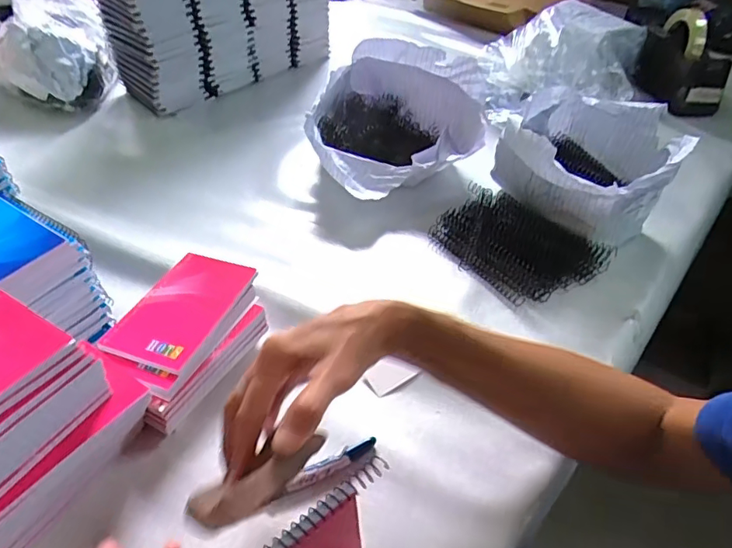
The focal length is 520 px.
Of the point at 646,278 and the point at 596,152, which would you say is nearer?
the point at 646,278

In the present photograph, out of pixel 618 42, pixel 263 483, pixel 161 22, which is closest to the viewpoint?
pixel 263 483

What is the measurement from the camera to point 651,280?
61.5cm

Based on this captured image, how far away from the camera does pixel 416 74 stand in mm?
744

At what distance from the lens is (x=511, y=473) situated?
41.4cm

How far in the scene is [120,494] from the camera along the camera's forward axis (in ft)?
1.296

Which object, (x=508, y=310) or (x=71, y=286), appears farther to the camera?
(x=508, y=310)

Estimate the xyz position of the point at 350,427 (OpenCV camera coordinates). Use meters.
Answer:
(-0.014, 0.131, 0.442)

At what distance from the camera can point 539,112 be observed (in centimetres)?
69.3

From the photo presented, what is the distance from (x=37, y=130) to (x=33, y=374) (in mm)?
690

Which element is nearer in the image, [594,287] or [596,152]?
[594,287]

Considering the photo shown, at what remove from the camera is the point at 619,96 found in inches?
36.71

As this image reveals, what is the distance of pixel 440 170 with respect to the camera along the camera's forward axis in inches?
27.13

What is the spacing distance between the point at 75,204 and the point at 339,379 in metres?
0.527

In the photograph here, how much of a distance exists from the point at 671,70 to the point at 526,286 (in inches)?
32.69

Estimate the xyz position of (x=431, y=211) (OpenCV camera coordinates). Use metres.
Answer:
(0.086, -0.082, 0.678)

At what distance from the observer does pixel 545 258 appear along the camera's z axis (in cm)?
59.4

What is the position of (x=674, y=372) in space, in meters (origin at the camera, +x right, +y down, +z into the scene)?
(0.983, 0.313, 1.643)

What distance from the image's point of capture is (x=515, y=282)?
0.568 metres

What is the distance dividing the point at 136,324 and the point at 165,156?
0.496m

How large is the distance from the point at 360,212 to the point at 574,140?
1.049 feet

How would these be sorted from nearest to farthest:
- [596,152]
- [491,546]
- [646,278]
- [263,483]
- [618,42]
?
[263,483], [491,546], [646,278], [596,152], [618,42]

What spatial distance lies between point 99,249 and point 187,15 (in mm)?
451
